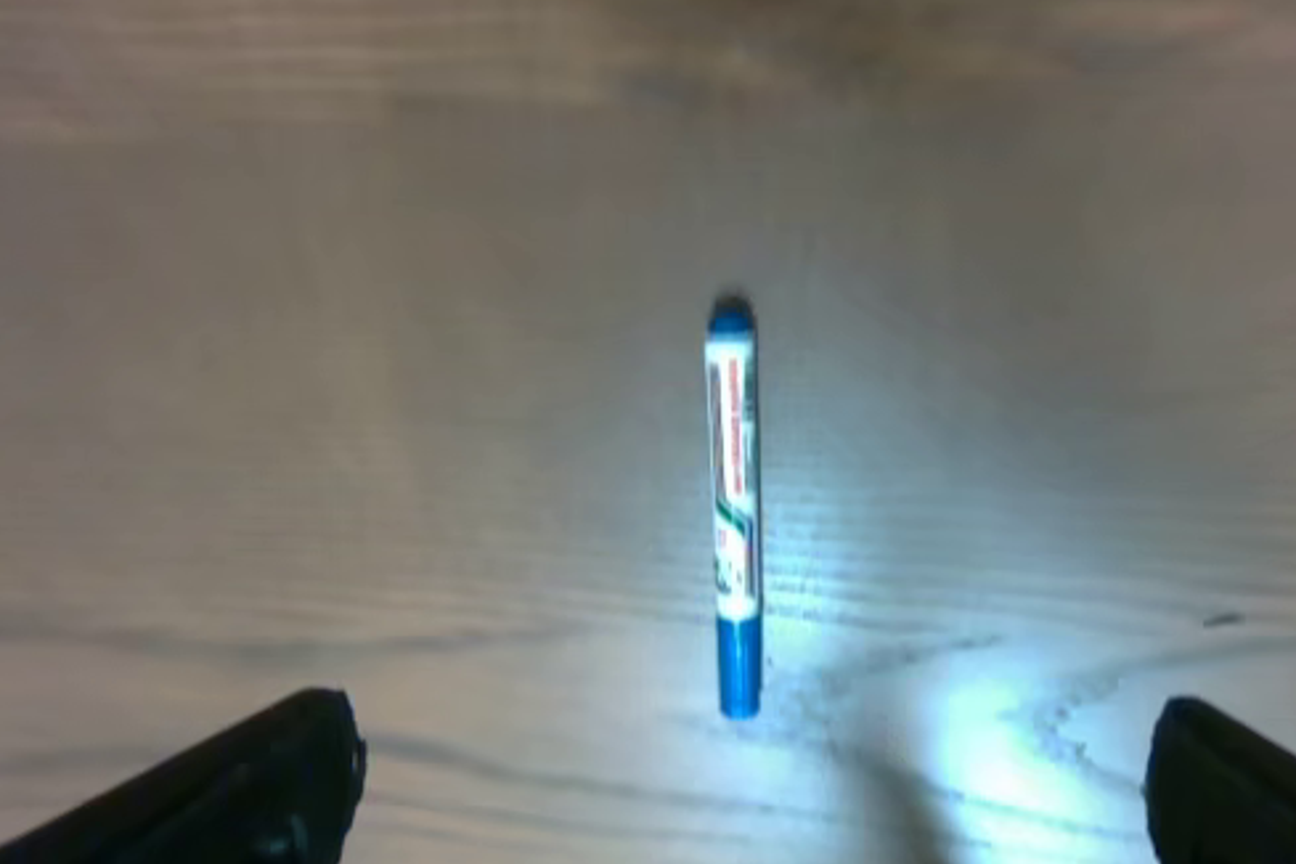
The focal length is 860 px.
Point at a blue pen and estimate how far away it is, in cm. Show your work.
Pixel: (732, 430)
Endpoints: (728, 297), (743, 716)
Apparent span = sqrt((743 - 728)^2 + (716 - 297)^2) = 419 px
Actual span: about 14.6 cm
Distance = focal length * actual span / apparent span = 860 * 14.6 / 419 = 30.0 cm
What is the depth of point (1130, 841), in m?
0.31
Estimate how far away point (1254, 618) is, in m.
0.29
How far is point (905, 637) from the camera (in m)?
0.30
